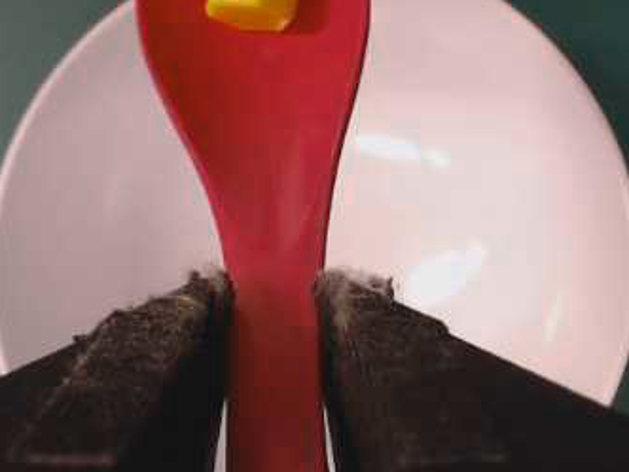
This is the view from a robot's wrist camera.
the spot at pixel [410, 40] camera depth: 12.5 inches
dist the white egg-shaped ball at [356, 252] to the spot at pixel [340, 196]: can't see any white egg-shaped ball
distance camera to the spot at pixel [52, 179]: 11.9 inches
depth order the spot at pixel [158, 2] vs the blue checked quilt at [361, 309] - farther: blue checked quilt not visible
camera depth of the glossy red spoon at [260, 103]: 6.7 inches
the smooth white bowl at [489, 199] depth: 12.7 inches
